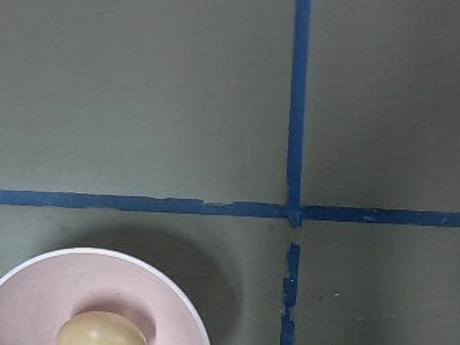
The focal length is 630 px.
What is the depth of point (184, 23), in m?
0.413
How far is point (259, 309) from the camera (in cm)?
44.5
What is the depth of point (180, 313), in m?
0.411
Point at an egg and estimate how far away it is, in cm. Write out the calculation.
Position in the image: (102, 344)
Opposite edges: (57, 343), (146, 343)
Span in pixels = 146 - 57 = 89 px
Actual span: about 5.8 cm
Depth = focal length * actual span / span in pixels = 630 * 5.8 / 89 = 41.1 cm
